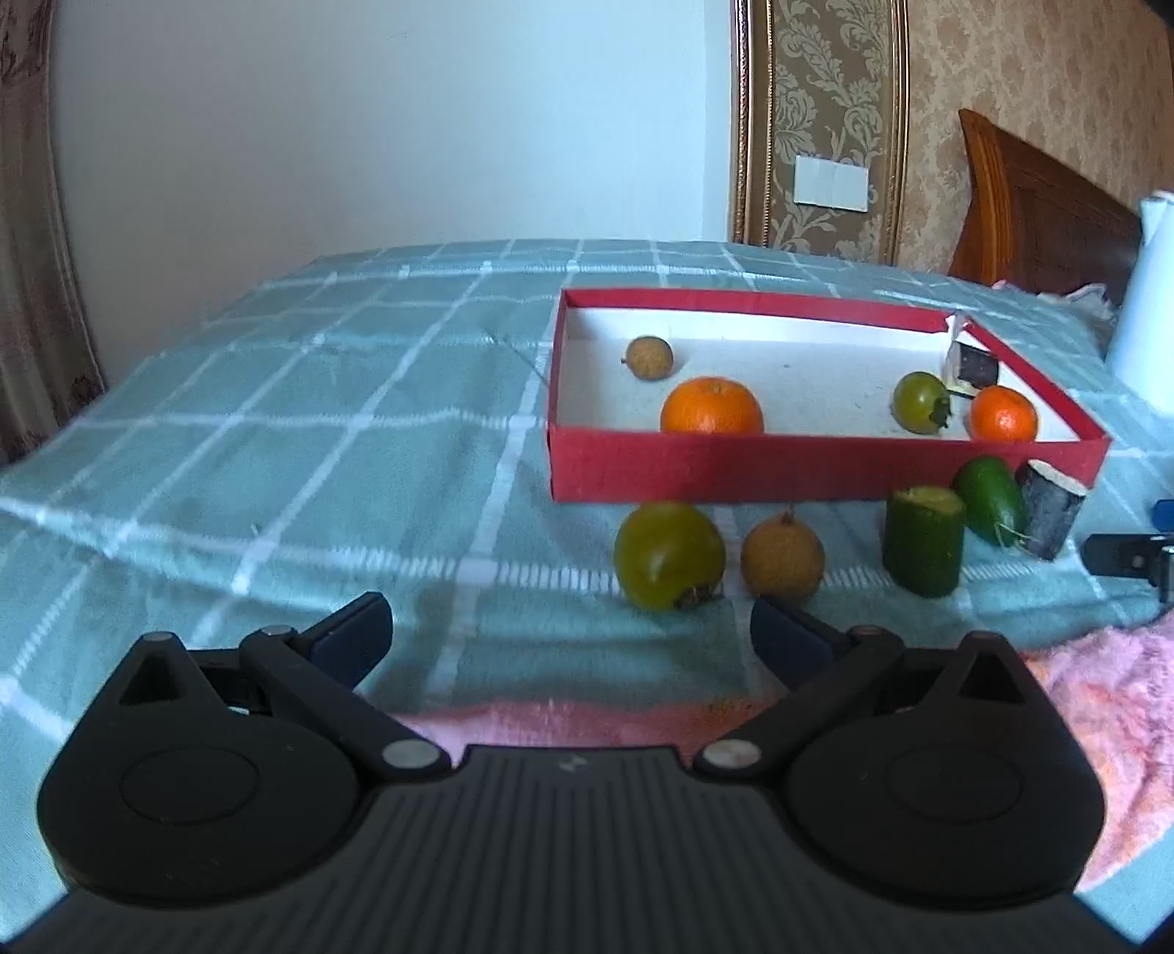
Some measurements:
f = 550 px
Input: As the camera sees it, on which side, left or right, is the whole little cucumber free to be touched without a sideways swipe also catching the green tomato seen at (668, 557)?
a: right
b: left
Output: a
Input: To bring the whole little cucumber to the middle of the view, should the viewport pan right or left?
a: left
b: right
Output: b
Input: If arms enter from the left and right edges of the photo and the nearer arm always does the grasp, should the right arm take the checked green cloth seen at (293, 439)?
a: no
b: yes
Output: a
